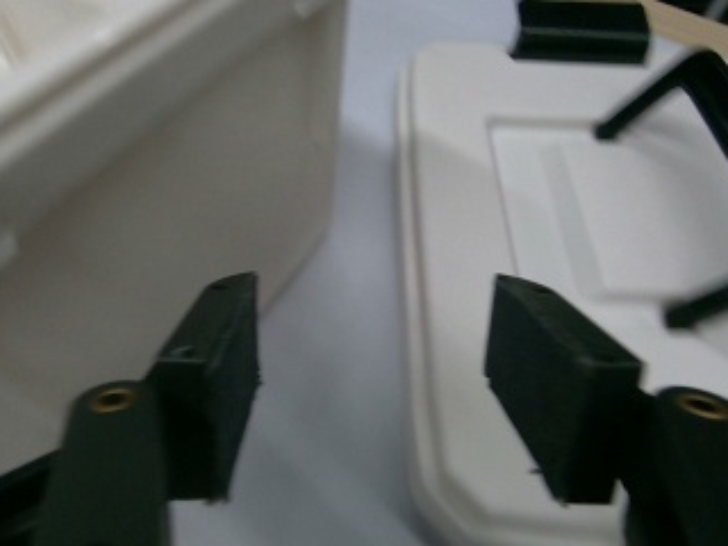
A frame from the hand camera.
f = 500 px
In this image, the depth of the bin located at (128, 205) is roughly 10.8cm.
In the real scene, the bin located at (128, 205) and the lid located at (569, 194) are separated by 17.3cm, point to point.
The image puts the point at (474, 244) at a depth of 19.2cm.
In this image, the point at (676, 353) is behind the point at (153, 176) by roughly 6.0cm.
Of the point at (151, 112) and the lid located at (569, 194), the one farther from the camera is the lid located at (569, 194).
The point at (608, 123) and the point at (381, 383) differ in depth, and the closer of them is the point at (381, 383).
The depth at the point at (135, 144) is 10.1cm.
